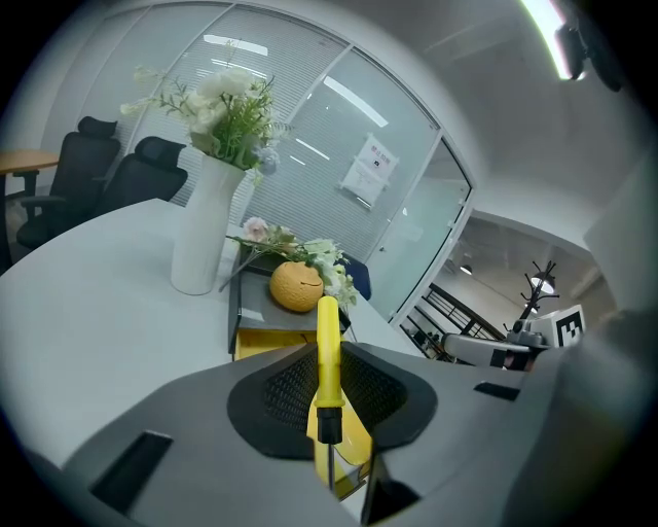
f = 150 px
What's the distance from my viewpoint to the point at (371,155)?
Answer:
Roughly 1019 mm.
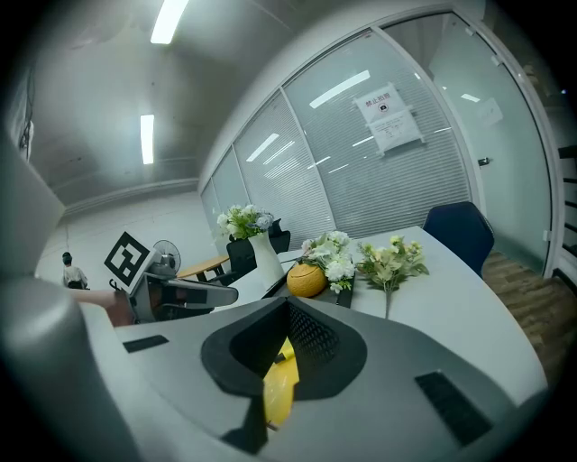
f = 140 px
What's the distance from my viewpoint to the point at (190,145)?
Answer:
Roughly 2563 mm.
